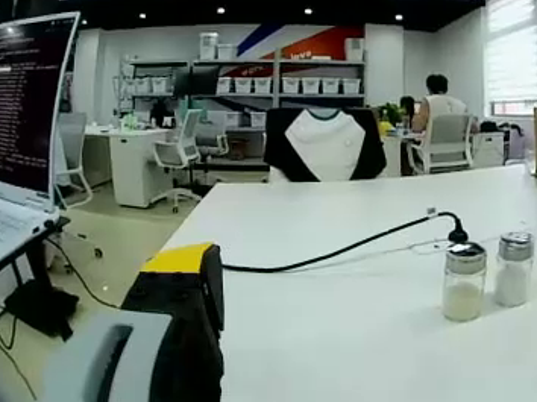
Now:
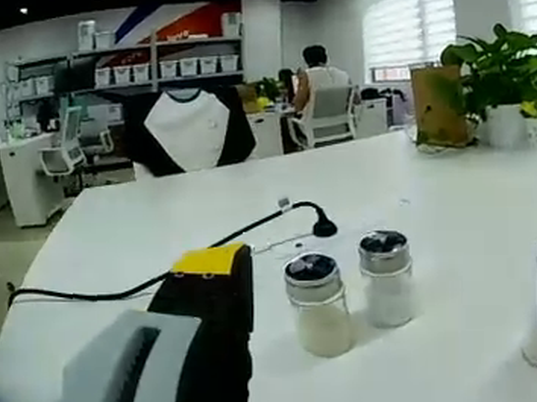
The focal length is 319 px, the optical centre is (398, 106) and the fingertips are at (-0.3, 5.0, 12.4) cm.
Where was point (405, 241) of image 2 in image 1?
[533, 240]
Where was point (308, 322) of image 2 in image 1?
[453, 291]
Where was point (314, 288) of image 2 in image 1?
[467, 263]
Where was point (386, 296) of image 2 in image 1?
[511, 280]
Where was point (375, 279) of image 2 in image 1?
[507, 266]
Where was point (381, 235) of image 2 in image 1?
[517, 235]
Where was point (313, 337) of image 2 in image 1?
[452, 304]
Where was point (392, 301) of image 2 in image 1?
[514, 285]
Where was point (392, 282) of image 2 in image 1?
[518, 270]
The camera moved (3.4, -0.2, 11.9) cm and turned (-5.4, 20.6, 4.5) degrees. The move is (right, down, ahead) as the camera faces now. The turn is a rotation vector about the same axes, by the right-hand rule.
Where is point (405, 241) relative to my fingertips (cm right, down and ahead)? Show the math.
Match in image 1: (533, 240)
Lens distortion: too large to triangulate
Depth ~ 25.9 cm
Right of the camera ~ 0.6 cm
Down from the camera ~ 11.7 cm
From the fingertips = (right, down, depth) - fingertips = (0.6, 11.7, 25.9) - (-0.3, 5.0, 12.4) = (0.9, 6.7, 13.5) cm
Between the fingers? no
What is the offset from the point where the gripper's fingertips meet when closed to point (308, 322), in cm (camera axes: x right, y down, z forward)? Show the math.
Match in image 1: (453, 291)
Lens distortion: too large to triangulate
Depth ~ 20.3 cm
Right of the camera ~ -7.1 cm
Down from the camera ~ 17.0 cm
From the fingertips = (right, down, depth) - fingertips = (-7.1, 17.0, 20.3) - (-0.3, 5.0, 12.4) = (-6.8, 12.0, 7.9) cm
Between the fingers? no
